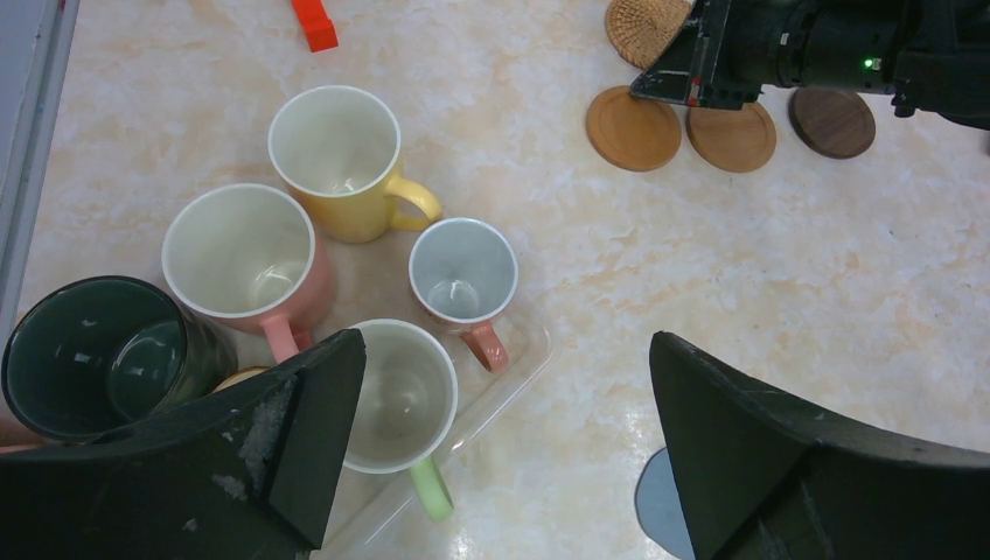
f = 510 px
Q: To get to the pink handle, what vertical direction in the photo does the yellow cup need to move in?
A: down
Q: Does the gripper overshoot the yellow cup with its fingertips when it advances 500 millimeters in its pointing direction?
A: Yes
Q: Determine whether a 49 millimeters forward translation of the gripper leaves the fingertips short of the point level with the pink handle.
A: Yes
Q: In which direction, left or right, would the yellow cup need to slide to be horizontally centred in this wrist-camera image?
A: right
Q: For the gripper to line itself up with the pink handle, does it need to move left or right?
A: left
